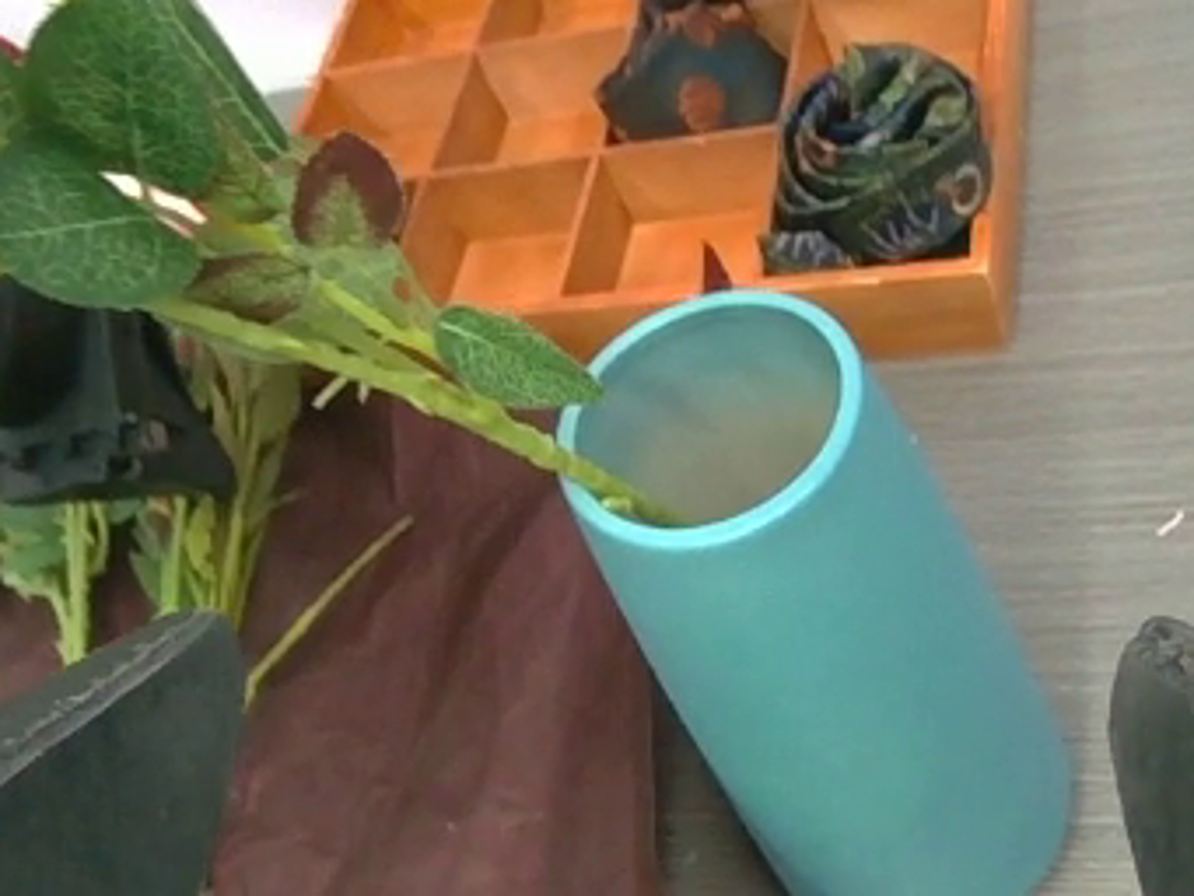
Which way should the wrist camera pan, left or right, to bring the teal vase to the middle of the image? Format: JSON

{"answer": "right"}

If this photo were flipped horizontally, which side would the teal vase be on, right or left? Format: JSON

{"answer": "left"}

